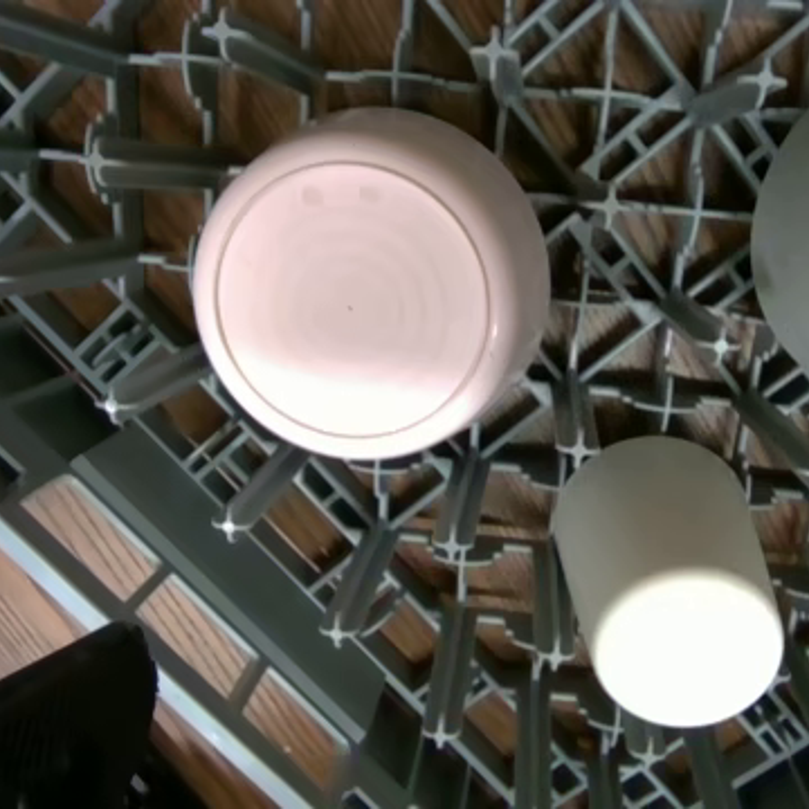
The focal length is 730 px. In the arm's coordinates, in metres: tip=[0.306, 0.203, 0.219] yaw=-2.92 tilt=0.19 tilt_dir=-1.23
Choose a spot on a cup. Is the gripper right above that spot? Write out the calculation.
Cup: at (371, 259)
Going straight down, the gripper lands at: (514, 393)
Offset right in the picture ≈ -0.041 m
Offset up in the picture ≈ 0.043 m
Picture right, in the arm's axes = (cos(yaw), sin(yaw)) = (cos(-2.92), sin(-2.92)) = (-0.976, -0.220)
Picture up, in the arm's axes = (-sin(yaw), cos(yaw)) = (0.220, -0.976)
Move = offset right * picture right + offset up * picture up = -0.041 * (-0.976, -0.220) + 0.043 * (0.220, -0.976) = (0.049, -0.033) m
Target = tip + move = (0.306, 0.203) + (0.049, -0.033) = (0.355, 0.170) m
Distance to move = sqrt(0.049^2 + (-0.033)^2) = 0.059 m
Lined up (within 0.02 m)? 0.059 >= 0.02, so no
